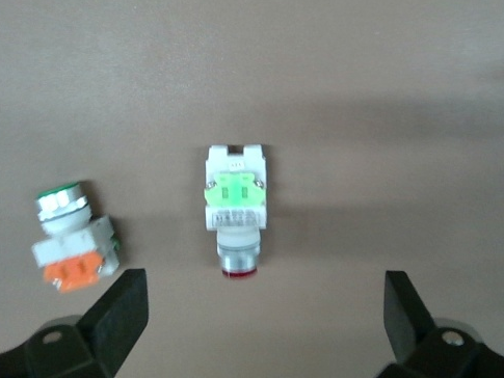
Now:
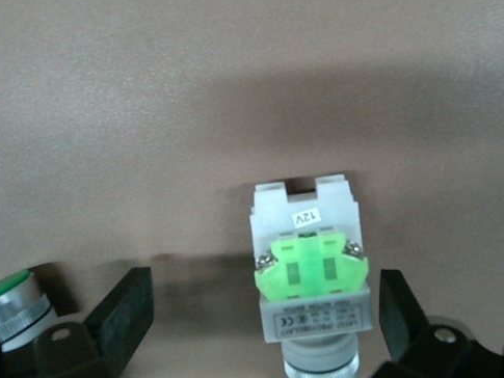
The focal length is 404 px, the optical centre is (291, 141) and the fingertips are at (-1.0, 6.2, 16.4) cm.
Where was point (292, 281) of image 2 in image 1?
[224, 196]
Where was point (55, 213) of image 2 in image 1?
[94, 151]
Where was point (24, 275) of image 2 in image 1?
[74, 184]
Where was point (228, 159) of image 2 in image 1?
[198, 130]
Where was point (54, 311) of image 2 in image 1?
[89, 206]
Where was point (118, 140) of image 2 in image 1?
[136, 113]
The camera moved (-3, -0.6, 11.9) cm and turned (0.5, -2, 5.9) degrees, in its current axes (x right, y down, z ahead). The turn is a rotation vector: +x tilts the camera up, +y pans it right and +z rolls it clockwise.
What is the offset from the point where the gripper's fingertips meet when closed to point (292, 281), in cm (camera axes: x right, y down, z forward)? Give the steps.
In image 1: (224, 196)
Lens distortion: small
Without the rotation = (224, 196) rotated by (-0.5, 2, -5.9) degrees = (244, 205)
Parallax in y = 205 - 281 = -76 px
Pixels from centre = 205 - 141 = 64 px
Depth = (focal length · move down - pixels from centre · move ahead) / parallax = (404 · (-0.6) - 64 · 11.9) / (-76) = (-242.4 - 761.6) / (-76) = -1004 / (-76) = 13.2 cm
Right of the camera = (x - centre x) · depth / focal length = (292 - 291) · 13.2 / 404 = 0.0 cm
Down from the camera = (y - centre y) · depth / focal length = (281 - 141) · 13.2 / 404 = 4.6 cm
From the fingertips = (right, down, depth) - fingertips = (0.0, 4.6, 13.2) - (-1.0, 6.2, 16.4) = (1.0, -1.6, -3.2) cm
Would the fingertips close on that exact spot? no
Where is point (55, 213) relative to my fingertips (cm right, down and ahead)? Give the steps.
In image 1: (94, 151)
Lens distortion: small
Without the rotation = (94, 151) rotated by (-0.5, 2, -5.9) degrees = (113, 174)
Parallax in x = 113 - 55 = 58 px
Pixels from centre = 113 - 291 = -178 px
Depth = (focal length · move right - pixels from centre · move ahead) / parallax = (404 · (-3) - (-178) · 11.9) / 58 = (-1212 - (-2118.2)) / 58 = 906.2 / 58 = 15.6 cm
Right of the camera = (x - centre x) · depth / focal length = (55 - 291) · 15.6 / 404 = -9.1 cm
Down from the camera = (y - centre y) · depth / focal length = (213 - 141) · 15.6 / 404 = 2.8 cm
From the fingertips = (right, down, depth) - fingertips = (-9.1, 2.8, 15.6) - (-1.0, 6.2, 16.4) = (-8.1, -3.4, -0.8) cm
Would the fingertips close on that exact spot? no
